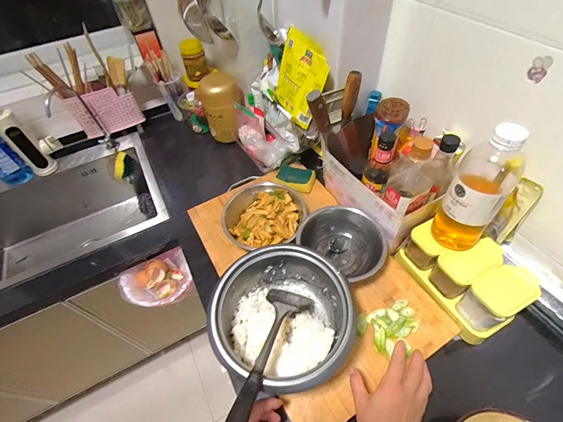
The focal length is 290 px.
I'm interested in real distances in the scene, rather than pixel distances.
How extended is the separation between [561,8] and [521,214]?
13.21 inches

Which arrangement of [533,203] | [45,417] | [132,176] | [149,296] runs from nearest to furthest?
[533,203], [149,296], [132,176], [45,417]

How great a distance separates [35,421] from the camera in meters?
1.090

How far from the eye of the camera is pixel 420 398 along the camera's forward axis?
0.407 meters

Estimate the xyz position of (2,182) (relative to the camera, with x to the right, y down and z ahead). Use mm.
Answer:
(-816, -84, 857)

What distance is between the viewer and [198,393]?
120.0cm

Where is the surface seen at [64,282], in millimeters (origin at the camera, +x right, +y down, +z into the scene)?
(-495, 163, 667)

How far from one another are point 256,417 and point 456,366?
0.457 meters

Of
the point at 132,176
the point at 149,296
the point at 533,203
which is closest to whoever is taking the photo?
the point at 533,203

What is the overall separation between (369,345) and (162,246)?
508 mm

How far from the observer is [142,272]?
72.4cm

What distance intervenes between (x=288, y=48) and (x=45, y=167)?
756mm

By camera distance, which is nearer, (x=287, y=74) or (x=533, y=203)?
(x=533, y=203)

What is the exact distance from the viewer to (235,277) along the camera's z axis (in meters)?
0.515

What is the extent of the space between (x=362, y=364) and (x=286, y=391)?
0.572ft

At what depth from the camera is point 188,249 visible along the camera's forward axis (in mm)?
703

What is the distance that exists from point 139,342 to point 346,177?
0.886 meters

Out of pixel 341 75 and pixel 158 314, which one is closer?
pixel 341 75

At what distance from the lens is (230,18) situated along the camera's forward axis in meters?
0.764

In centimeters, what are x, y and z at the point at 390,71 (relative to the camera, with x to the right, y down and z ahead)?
(24.6, -31.6, 66.1)

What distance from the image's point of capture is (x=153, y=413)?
1159mm

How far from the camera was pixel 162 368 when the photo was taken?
118.9 cm

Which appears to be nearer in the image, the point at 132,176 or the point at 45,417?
the point at 132,176
